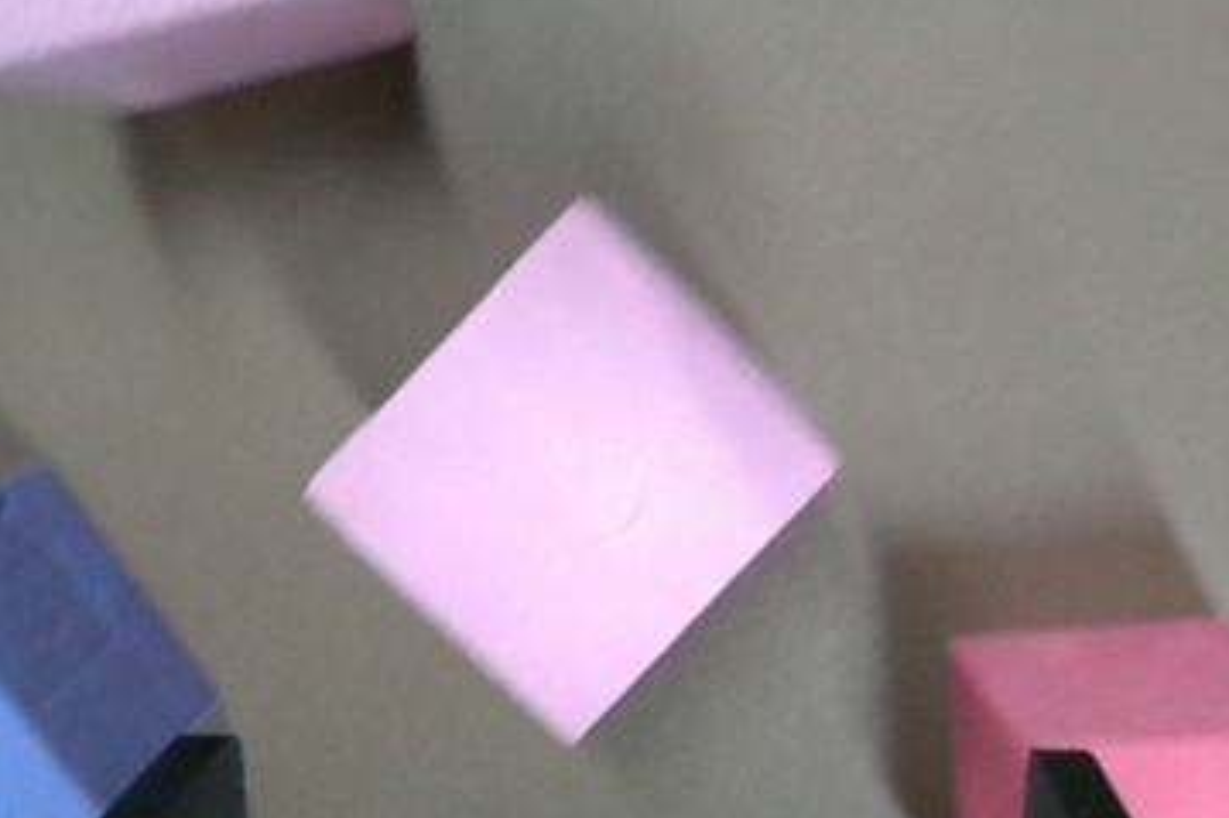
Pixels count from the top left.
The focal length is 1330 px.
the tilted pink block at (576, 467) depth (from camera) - 21.0 cm.
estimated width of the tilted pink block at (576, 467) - 6.6 cm.
